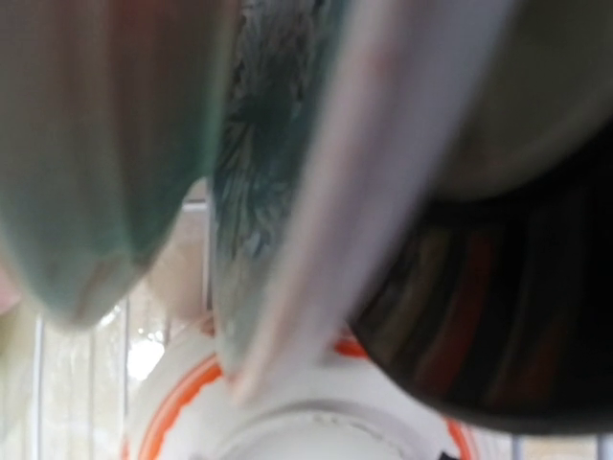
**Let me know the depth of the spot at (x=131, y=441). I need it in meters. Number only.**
0.108

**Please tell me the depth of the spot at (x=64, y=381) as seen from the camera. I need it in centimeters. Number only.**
17.2

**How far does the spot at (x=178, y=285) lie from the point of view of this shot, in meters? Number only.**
0.179

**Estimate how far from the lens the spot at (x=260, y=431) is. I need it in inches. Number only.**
3.7

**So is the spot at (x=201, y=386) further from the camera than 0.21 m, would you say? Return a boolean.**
False

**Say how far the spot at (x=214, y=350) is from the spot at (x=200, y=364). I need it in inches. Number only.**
0.2

